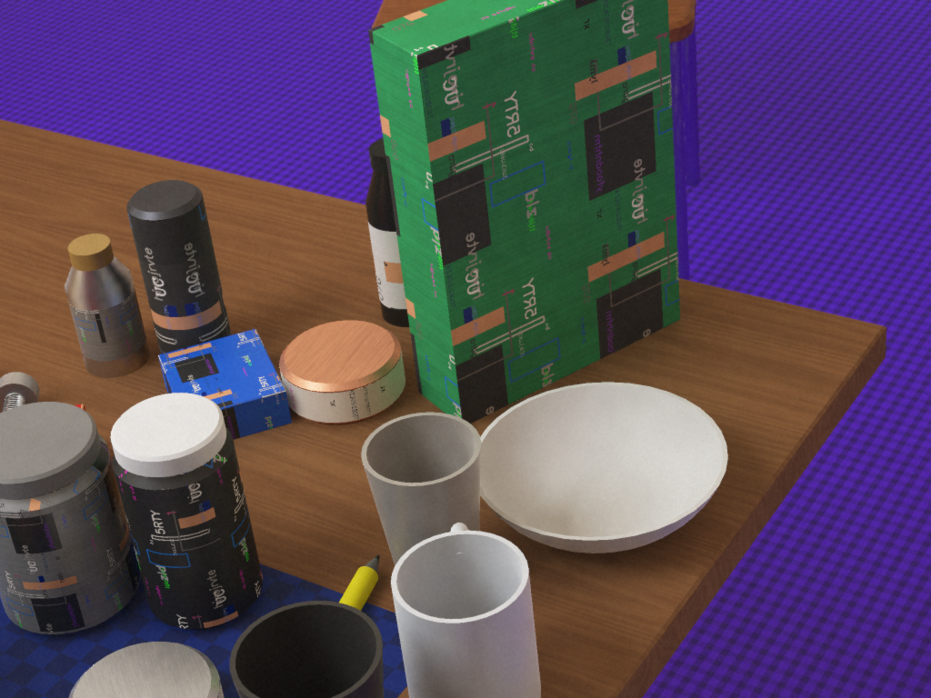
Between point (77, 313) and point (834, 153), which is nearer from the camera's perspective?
point (77, 313)

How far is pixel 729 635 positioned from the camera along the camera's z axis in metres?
2.094

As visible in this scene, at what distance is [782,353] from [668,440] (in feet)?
0.472

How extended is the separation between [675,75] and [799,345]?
1.227 metres

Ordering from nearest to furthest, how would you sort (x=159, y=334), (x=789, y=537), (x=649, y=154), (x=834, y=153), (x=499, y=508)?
(x=499, y=508)
(x=649, y=154)
(x=159, y=334)
(x=789, y=537)
(x=834, y=153)

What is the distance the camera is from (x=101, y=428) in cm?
126.8

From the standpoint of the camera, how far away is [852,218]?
2828 millimetres

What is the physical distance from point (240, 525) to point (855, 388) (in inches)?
17.71

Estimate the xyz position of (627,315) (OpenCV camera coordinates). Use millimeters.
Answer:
(114, -23, 1274)

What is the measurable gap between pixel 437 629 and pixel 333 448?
30.0cm

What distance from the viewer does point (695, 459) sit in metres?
1.142

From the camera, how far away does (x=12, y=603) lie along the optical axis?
1.084 meters

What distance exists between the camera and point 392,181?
3.829ft

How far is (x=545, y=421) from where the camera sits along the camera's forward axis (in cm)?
118.0

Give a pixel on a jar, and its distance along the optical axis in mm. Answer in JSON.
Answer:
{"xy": [61, 523], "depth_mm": 1043}

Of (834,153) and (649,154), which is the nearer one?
(649,154)

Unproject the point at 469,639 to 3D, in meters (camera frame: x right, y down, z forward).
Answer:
(0.002, 0.151, 0.945)

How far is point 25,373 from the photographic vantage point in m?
1.285
